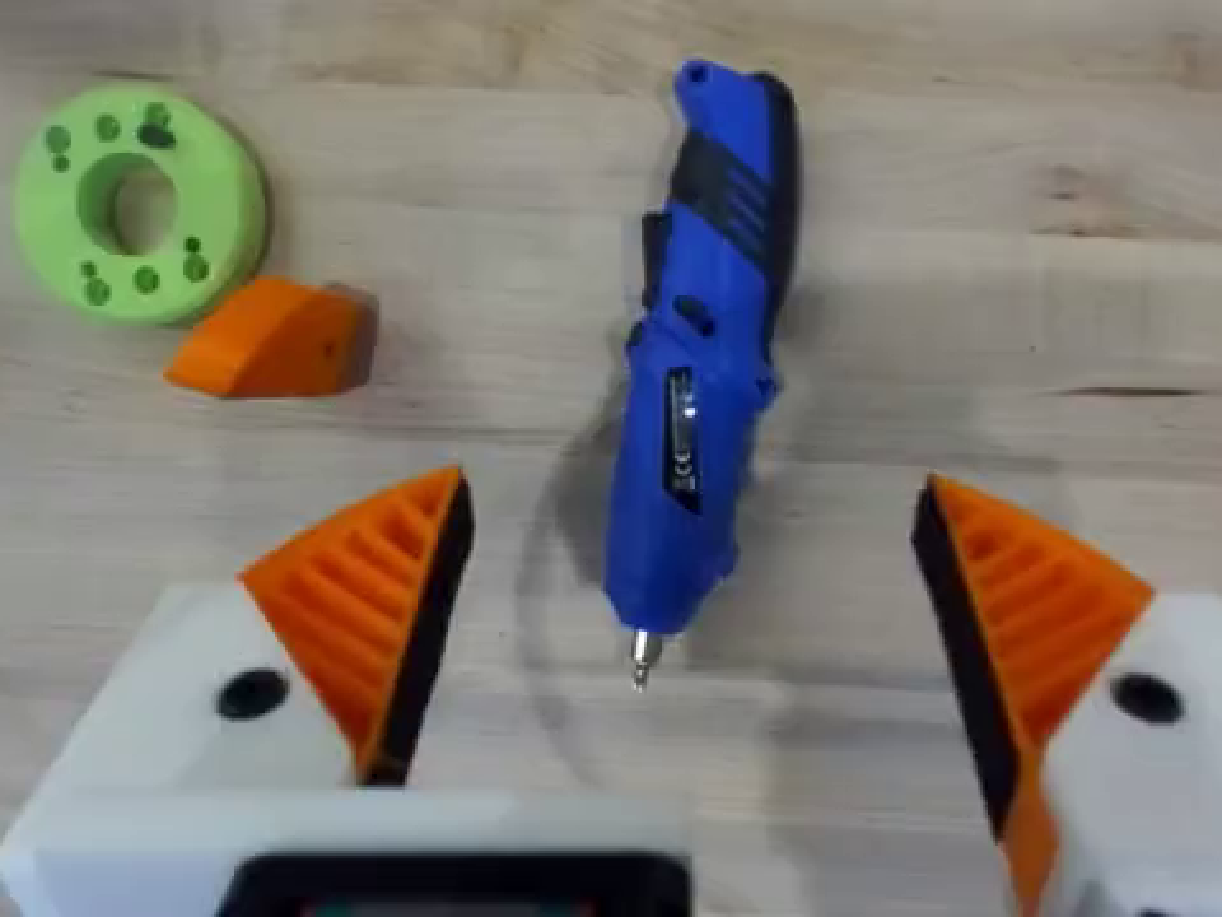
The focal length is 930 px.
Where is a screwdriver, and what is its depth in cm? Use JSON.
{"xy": [701, 383], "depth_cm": 32.2}
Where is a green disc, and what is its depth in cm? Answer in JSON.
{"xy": [141, 199], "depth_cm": 36.4}
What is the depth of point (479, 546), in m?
0.370
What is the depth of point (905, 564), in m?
0.366
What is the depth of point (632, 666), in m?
0.371
